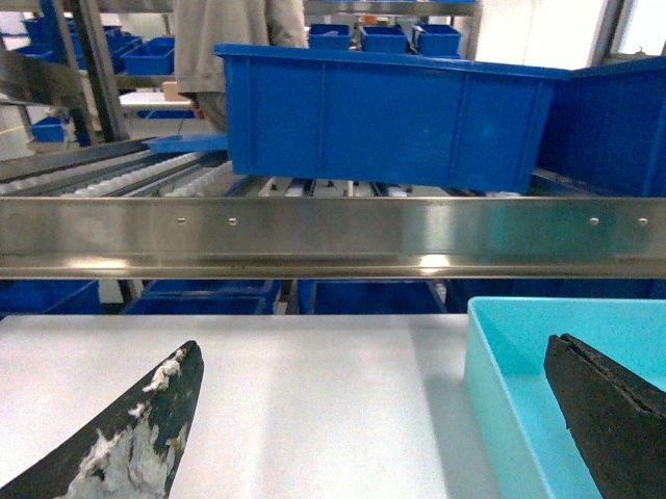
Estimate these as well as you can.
Input: If I'm looking through this camera, how far away is point x=376, y=361?
1) 321 mm
2) 491 mm
3) 209 mm
Output: 2) 491 mm
Input: how far away is point x=34, y=370 from the camera in this shot
1) 108 mm
2) 51 mm
3) 474 mm
4) 226 mm
Output: 3) 474 mm
Input: Looking at this photo, what's the depth of point x=316, y=403?
1) 436 mm
2) 760 mm
3) 1326 mm
Output: 1) 436 mm
Input: distance camera point x=479, y=154
1) 353 mm
2) 602 mm
Output: 2) 602 mm
